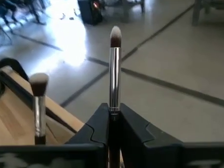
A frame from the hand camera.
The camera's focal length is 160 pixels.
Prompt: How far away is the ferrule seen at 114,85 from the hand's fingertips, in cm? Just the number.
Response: 2.2

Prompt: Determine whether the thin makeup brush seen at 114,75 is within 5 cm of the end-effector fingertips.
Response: Yep

